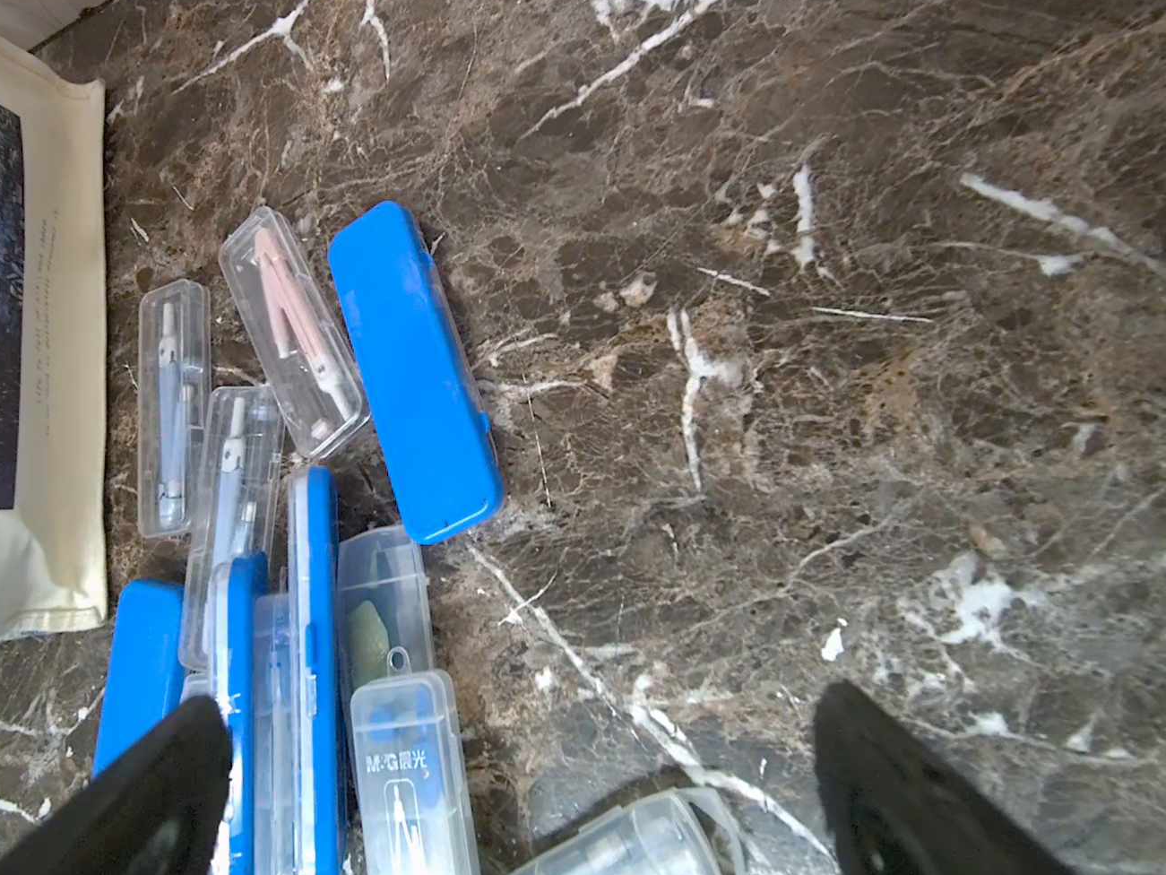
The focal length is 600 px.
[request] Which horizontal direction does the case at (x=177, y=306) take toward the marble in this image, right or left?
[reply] right
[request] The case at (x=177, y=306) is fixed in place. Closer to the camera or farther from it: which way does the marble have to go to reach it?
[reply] farther
